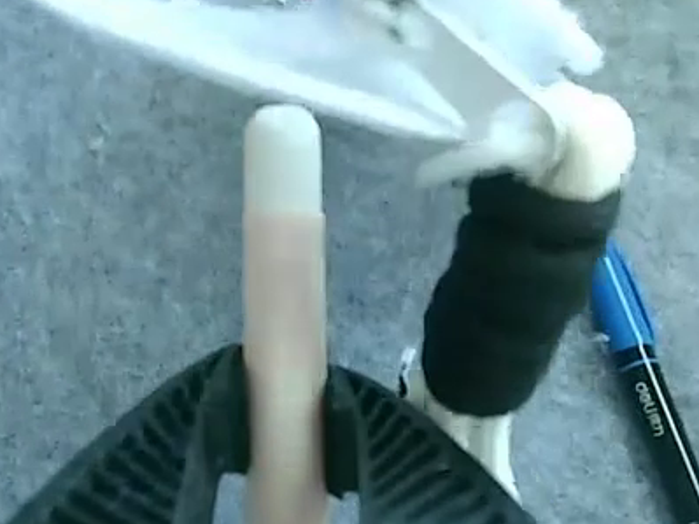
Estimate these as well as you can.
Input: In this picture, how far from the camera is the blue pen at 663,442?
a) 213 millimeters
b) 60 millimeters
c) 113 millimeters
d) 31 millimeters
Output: a) 213 millimeters
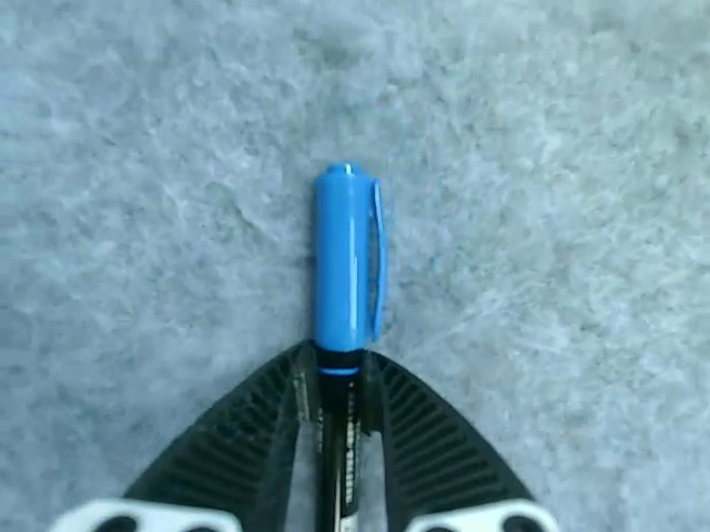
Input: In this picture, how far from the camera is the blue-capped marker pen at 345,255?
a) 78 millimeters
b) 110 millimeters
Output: b) 110 millimeters
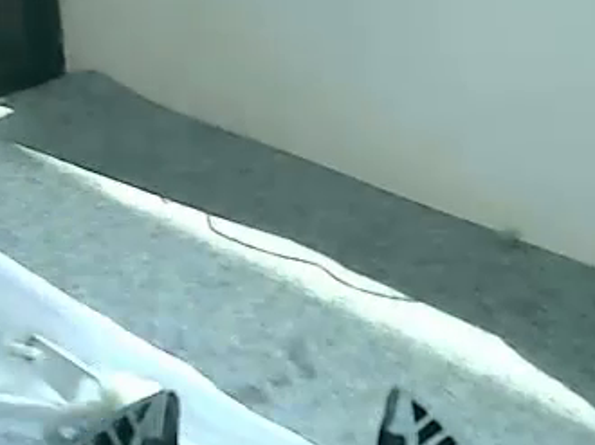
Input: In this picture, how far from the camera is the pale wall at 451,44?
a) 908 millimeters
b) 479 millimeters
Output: b) 479 millimeters
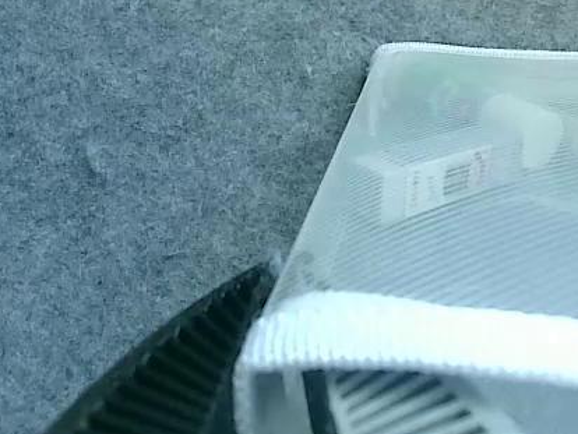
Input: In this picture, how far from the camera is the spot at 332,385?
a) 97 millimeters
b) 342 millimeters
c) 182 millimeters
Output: a) 97 millimeters
